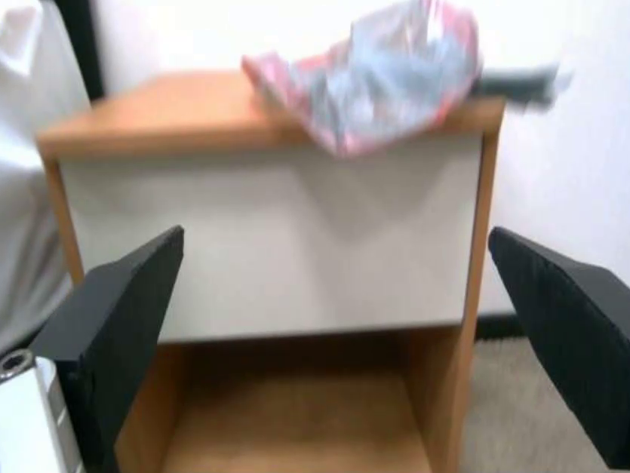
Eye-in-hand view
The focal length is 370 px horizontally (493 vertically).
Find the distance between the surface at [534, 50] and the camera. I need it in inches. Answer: Roughly 23.5 inches
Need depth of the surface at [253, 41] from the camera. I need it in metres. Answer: Roughly 0.583 metres
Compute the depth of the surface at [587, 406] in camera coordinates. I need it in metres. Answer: Roughly 0.088 metres
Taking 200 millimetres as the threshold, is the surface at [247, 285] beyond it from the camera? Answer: Yes
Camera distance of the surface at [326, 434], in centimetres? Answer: Roughly 53.9 centimetres
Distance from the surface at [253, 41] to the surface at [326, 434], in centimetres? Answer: Roughly 46.3 centimetres
